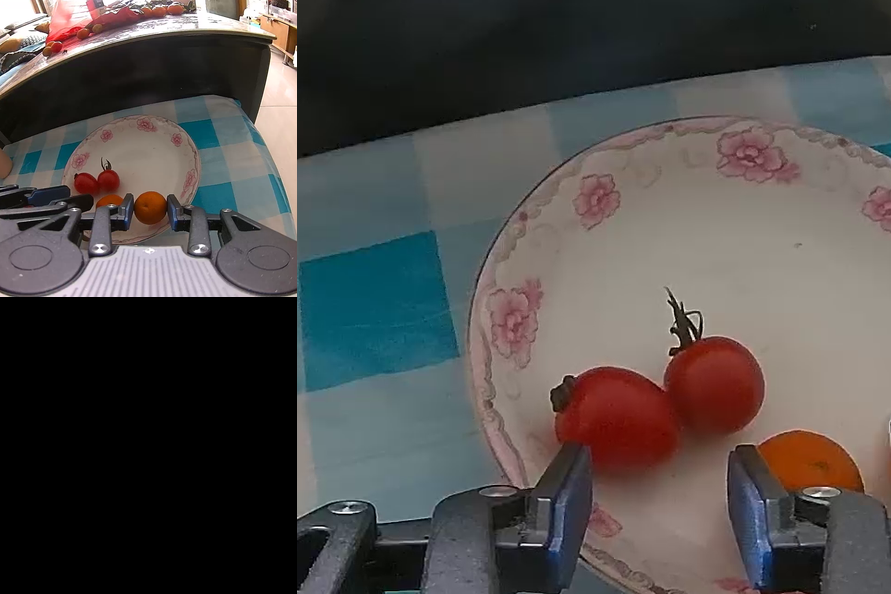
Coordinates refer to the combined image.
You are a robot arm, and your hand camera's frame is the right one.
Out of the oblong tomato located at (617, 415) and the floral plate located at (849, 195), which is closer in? The oblong tomato
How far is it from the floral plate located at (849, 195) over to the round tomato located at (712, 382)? Approximately 106 mm
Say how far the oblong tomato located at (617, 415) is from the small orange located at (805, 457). Approximately 52 mm
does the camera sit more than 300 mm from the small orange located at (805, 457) No
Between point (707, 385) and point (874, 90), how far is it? Approximately 203 mm
